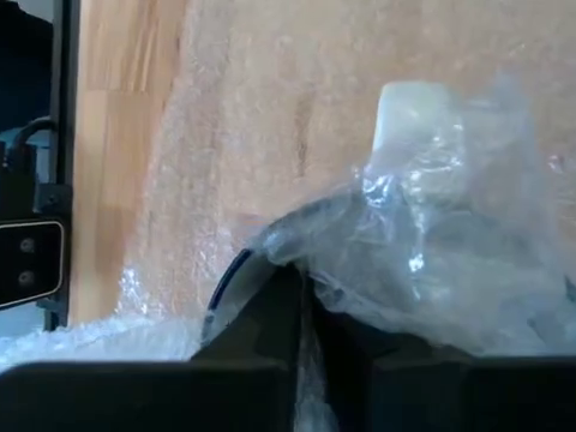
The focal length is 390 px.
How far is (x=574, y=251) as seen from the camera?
0.167 m

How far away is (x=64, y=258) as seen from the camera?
0.226 metres

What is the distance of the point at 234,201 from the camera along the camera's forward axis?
0.668 ft

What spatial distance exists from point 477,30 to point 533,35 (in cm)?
2.1

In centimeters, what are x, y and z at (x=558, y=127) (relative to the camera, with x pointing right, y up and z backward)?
(11.1, 3.6, -16.5)

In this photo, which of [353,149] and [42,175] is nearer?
[353,149]

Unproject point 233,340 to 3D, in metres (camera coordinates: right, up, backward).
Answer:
(-0.009, -0.020, -0.063)

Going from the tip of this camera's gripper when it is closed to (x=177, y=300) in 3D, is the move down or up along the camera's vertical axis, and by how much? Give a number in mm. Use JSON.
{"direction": "down", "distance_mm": 29}

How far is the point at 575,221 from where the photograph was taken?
6.53 inches

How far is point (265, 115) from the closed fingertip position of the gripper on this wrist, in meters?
0.112

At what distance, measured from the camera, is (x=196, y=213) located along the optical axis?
21.0cm

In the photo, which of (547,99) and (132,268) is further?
(132,268)

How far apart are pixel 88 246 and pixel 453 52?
0.221 meters

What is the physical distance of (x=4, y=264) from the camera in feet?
0.624

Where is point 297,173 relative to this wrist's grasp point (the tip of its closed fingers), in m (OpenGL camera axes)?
(0.000, 0.040, -0.084)

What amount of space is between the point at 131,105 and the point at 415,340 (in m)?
0.203

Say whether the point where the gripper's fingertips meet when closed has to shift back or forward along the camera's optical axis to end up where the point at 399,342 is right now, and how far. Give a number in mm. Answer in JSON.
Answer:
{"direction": "back", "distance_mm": 46}

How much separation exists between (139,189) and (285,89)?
9.9 centimetres

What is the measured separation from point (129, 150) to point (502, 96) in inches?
7.41

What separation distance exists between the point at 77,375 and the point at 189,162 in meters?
0.185

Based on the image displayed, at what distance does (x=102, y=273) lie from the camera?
0.229 meters

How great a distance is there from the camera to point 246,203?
202mm

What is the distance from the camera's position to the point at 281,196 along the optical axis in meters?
0.197

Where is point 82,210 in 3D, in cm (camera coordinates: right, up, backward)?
(-12.5, 0.3, -22.9)

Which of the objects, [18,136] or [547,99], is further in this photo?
[18,136]
